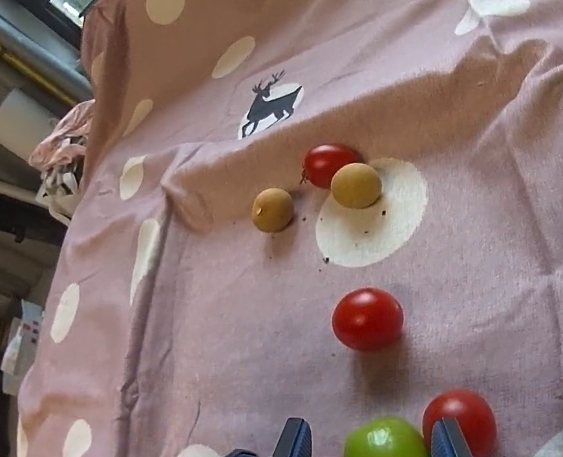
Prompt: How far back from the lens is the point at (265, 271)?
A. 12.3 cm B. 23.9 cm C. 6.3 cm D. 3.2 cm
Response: B

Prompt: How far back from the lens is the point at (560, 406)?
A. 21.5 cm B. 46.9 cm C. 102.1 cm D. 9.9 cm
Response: D

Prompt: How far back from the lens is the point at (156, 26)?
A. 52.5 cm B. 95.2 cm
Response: A

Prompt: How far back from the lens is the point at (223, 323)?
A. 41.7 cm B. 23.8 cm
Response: B

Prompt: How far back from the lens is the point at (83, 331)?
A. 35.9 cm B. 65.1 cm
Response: A

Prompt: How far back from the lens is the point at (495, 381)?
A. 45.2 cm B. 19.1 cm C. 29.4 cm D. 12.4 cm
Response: D

